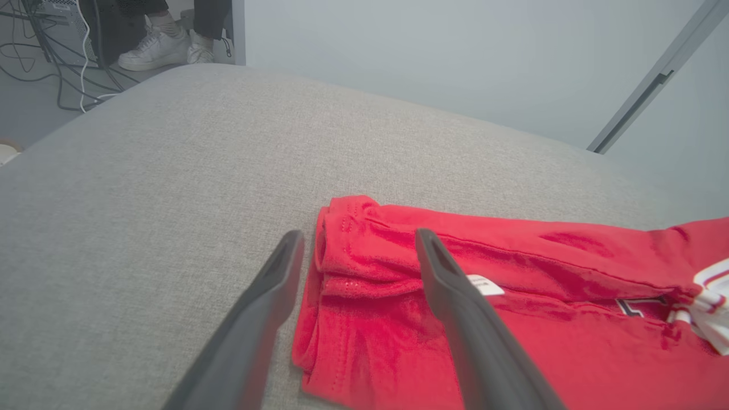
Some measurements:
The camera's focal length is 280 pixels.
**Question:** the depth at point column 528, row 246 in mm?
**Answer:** 187 mm.

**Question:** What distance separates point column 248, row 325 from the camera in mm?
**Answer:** 67 mm.

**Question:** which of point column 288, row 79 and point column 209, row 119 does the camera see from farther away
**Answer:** Point column 288, row 79.

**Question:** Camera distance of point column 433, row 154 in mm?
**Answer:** 300 mm.

